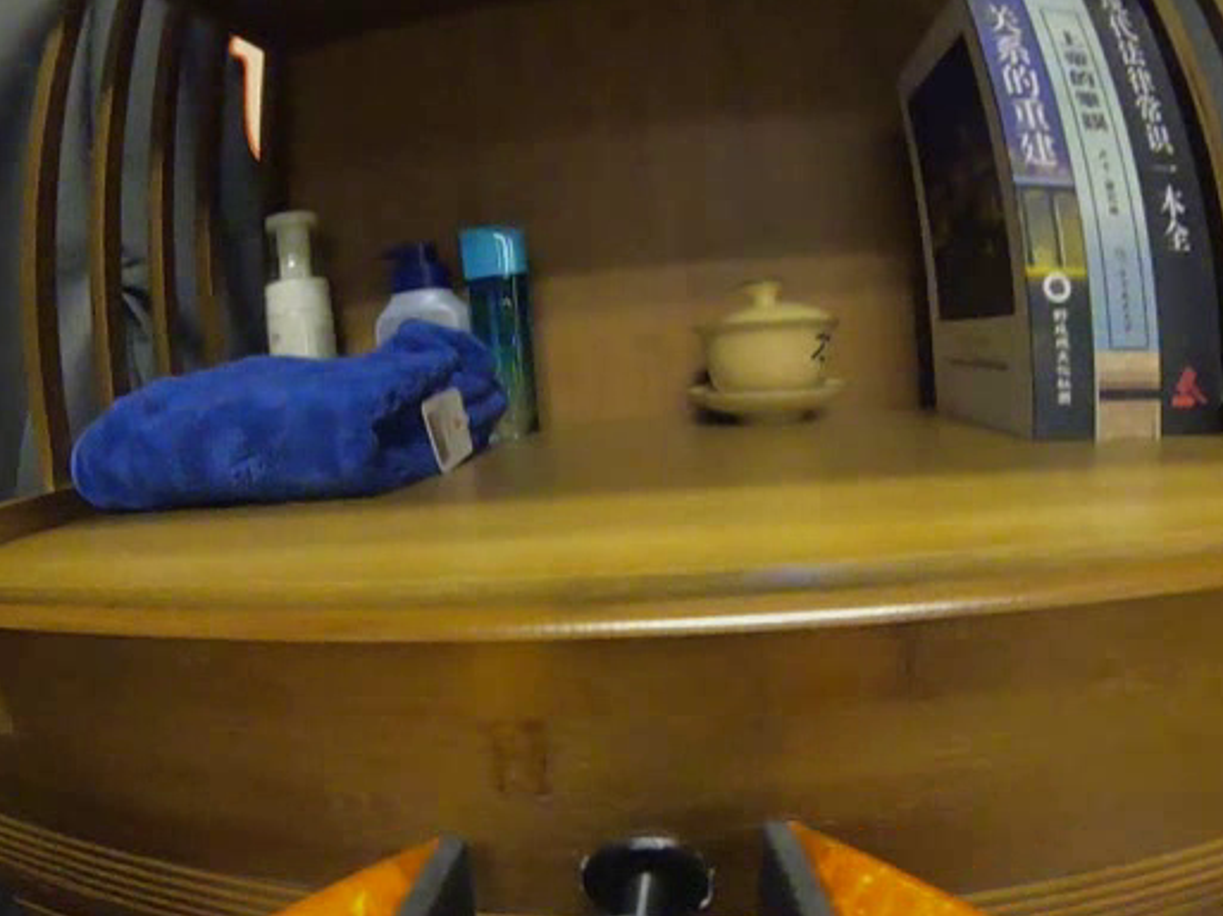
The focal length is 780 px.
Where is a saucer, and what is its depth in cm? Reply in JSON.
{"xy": [768, 409], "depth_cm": 42.6}
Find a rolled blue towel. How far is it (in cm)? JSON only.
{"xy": [280, 425], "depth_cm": 28.7}
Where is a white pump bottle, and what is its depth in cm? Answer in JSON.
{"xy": [299, 287], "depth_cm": 47.6}
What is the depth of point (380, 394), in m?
0.291
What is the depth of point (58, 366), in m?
0.301
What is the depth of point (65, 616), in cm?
16.8
